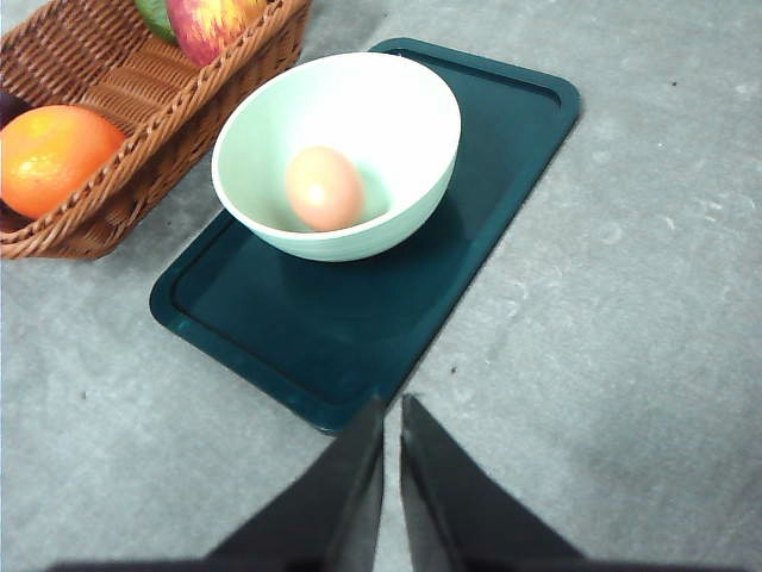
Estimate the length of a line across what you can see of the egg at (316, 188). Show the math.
Physical span ≈ 4.1 cm
Opposite edges: (288, 193), (362, 182)
Apparent span = √((362 - 288)² + (193 - 182)²) = 75 px
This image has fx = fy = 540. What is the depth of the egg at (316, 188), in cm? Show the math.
Distance from the camera = focal length × physical span / apparent span = 540 × 4.1 / 75 = 29.5 cm
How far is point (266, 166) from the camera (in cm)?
31.3
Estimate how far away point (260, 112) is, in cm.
30.8
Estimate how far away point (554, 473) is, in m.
0.241
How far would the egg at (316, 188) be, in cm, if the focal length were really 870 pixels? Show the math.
Distance from the camera = focal length × physical span / apparent span = 870 × 4.1 / 75 = 47.6 cm
